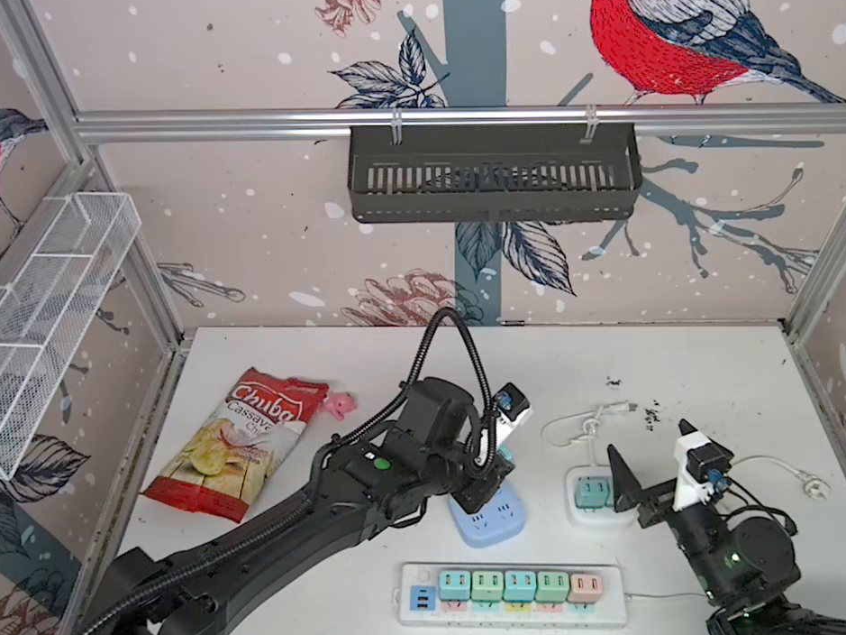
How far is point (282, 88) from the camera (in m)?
0.919
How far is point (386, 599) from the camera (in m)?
0.906
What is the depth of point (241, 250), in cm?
109.8
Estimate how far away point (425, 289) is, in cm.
122.2
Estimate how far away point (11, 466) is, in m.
0.677
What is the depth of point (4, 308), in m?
0.775
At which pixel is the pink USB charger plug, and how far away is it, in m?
(584, 589), 0.836 m
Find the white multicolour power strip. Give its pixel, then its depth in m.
(501, 596), 0.856 m
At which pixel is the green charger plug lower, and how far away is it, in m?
(553, 587), 0.839 m
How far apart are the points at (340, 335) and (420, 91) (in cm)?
47.9
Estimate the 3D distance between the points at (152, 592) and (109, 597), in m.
0.043
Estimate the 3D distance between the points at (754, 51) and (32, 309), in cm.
101.7
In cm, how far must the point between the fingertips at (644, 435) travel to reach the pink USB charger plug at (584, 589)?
21.2
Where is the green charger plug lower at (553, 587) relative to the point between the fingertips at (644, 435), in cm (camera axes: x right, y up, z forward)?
-10.8, -19.7, 3.0
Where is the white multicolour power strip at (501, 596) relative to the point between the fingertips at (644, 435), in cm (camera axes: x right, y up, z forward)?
-17.4, -21.4, 4.6
